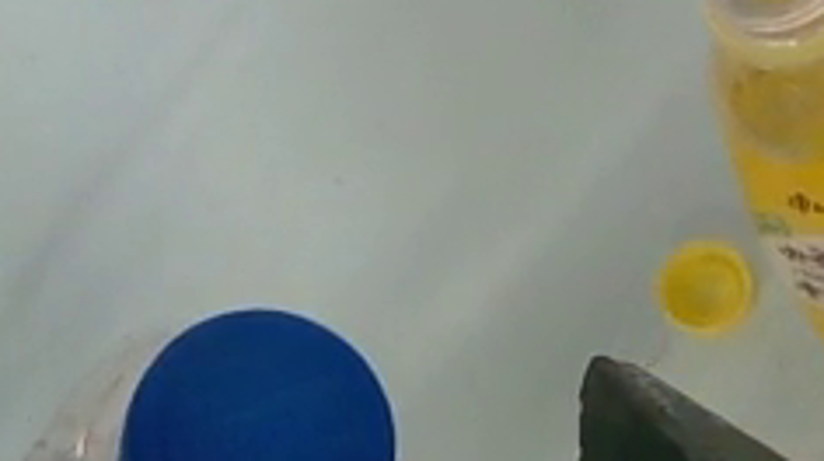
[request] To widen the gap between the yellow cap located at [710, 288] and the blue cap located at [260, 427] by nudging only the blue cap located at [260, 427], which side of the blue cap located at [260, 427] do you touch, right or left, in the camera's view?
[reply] Right
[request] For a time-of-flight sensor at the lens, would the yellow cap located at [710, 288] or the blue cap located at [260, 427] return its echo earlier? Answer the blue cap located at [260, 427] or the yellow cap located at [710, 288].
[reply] The blue cap
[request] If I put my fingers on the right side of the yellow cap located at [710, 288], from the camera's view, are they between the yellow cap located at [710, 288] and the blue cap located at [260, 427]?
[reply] No
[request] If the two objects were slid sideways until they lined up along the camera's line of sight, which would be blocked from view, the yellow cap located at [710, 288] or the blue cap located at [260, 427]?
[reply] The yellow cap
